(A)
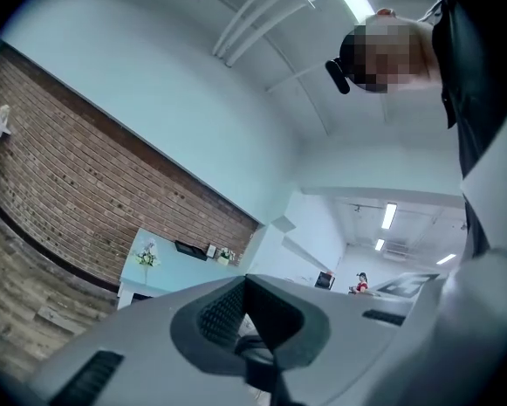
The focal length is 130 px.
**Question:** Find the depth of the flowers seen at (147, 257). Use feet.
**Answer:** 1.7 feet

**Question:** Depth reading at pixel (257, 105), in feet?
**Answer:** 5.0 feet

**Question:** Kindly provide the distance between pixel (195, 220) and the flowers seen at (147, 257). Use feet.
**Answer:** 2.5 feet

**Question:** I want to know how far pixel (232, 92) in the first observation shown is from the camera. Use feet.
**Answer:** 4.2 feet

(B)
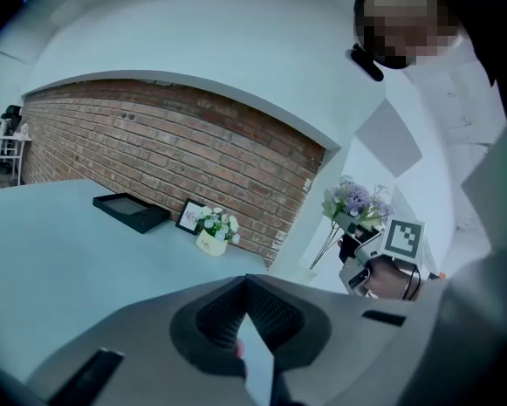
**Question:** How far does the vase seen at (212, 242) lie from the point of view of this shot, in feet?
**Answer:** 1.6 feet

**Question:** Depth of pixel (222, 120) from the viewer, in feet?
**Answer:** 1.9 feet

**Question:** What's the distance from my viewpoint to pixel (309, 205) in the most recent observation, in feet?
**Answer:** 2.1 feet

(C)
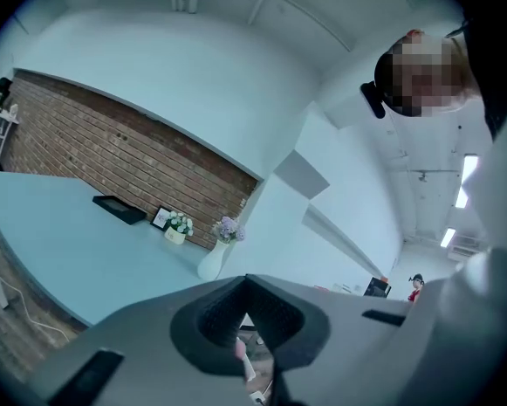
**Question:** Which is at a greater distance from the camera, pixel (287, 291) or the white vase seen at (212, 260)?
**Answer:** The white vase seen at (212, 260)

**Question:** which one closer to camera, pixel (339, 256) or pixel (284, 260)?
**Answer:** Pixel (284, 260)

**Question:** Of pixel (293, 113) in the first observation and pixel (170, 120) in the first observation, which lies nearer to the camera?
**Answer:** Pixel (170, 120) in the first observation

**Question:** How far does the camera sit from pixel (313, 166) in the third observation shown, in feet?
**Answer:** 2.8 feet

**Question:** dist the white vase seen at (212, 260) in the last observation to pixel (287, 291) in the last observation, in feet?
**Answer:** 1.9 feet

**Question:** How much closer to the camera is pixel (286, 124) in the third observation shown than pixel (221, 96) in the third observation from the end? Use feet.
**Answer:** 0.6 feet

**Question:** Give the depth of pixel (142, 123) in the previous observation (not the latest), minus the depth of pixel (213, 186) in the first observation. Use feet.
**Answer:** -2.4 feet

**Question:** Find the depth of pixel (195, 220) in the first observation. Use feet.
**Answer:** 4.2 feet

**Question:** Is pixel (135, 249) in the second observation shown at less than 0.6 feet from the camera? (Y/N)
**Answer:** N

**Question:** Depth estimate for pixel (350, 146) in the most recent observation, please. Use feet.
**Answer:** 4.5 feet

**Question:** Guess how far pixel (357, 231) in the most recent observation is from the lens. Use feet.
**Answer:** 4.9 feet

